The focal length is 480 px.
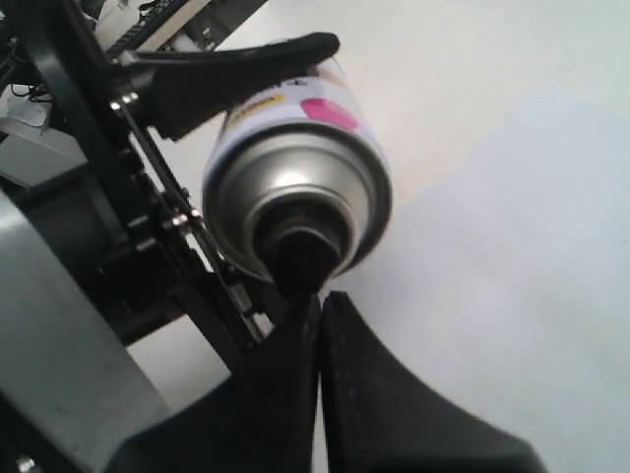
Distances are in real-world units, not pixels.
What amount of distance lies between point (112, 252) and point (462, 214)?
0.204 meters

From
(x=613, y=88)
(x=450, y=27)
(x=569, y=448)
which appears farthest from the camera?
(x=450, y=27)

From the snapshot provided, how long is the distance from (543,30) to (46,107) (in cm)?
198.4

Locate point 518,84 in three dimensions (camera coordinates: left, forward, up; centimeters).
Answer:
(-13.7, 32.8, 8.9)

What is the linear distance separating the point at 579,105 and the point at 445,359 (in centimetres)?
16.8

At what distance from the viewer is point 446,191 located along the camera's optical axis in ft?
1.015

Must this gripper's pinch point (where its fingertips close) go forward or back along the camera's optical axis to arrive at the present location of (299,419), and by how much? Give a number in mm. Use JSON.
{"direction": "back", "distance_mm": 57}

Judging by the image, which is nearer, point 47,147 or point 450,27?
point 450,27

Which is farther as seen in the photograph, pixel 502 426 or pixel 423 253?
pixel 423 253

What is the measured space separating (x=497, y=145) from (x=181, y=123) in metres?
0.212

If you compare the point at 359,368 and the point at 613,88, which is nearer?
the point at 359,368

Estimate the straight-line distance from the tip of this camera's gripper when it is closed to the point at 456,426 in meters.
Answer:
0.062

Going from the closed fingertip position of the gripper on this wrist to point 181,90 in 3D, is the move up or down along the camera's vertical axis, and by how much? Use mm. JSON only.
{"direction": "up", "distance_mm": 76}

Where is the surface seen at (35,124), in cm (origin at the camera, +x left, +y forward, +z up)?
(109.1, 192.0, 36.0)

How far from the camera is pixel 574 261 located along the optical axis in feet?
0.777

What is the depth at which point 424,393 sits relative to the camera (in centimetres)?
7.2

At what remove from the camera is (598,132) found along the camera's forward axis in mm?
270

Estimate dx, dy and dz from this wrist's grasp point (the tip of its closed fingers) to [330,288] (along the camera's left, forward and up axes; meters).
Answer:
(-0.009, 0.203, -0.014)

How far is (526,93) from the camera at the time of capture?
319 millimetres

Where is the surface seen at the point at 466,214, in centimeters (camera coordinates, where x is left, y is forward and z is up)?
(-9.1, 29.0, 0.1)

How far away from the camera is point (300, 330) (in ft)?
0.308

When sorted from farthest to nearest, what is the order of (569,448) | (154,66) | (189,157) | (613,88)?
(189,157) → (613,88) → (569,448) → (154,66)

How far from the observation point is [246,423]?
61 mm

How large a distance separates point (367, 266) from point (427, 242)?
4.3 cm

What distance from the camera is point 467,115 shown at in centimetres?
34.0

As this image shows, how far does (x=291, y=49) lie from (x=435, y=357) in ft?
0.553

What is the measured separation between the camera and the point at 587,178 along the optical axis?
257mm
